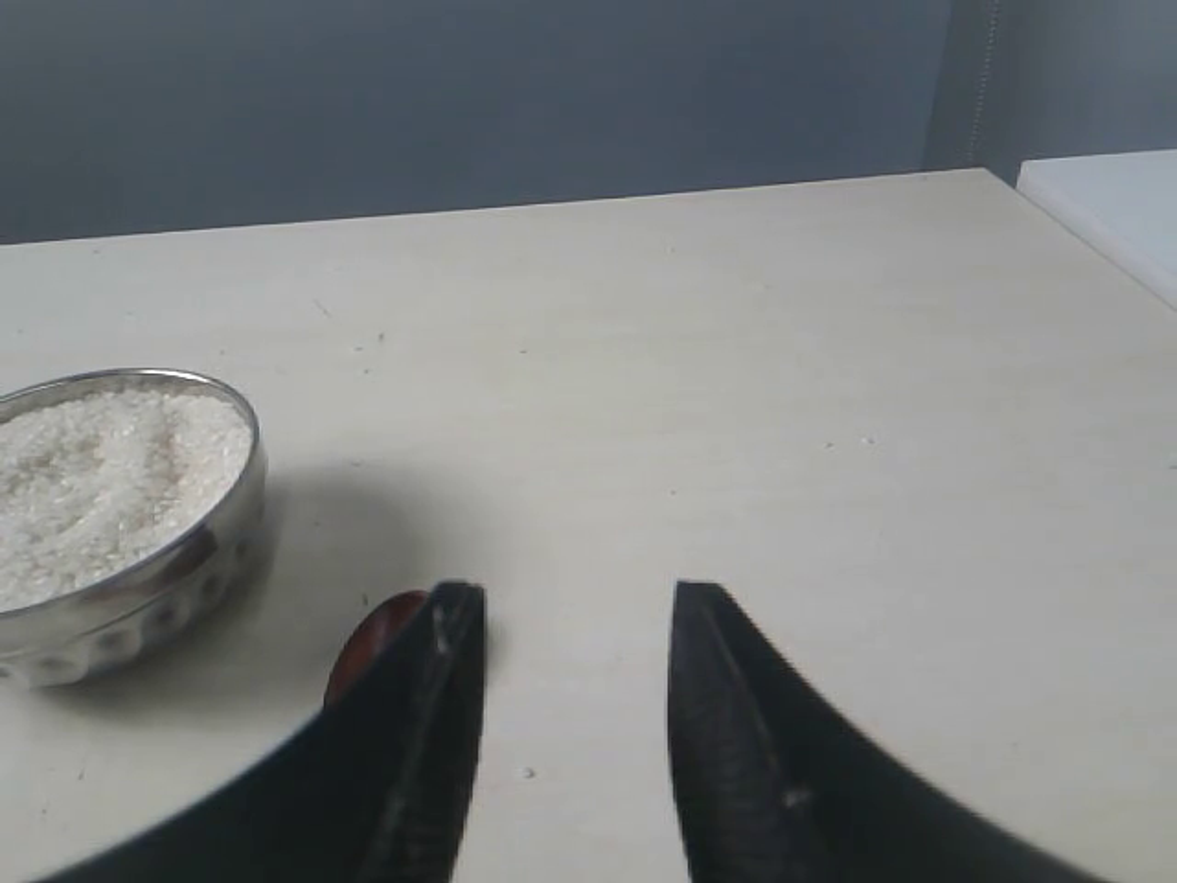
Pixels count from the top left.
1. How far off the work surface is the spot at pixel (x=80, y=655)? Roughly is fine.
4 cm
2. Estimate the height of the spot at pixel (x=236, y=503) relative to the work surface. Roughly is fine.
6 cm
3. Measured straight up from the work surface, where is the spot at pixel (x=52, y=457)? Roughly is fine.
5 cm
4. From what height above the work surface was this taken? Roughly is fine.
26 cm
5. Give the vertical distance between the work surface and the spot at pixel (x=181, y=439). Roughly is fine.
6 cm
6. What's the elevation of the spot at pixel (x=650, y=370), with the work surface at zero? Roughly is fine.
0 cm
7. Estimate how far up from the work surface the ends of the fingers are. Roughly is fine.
17 cm
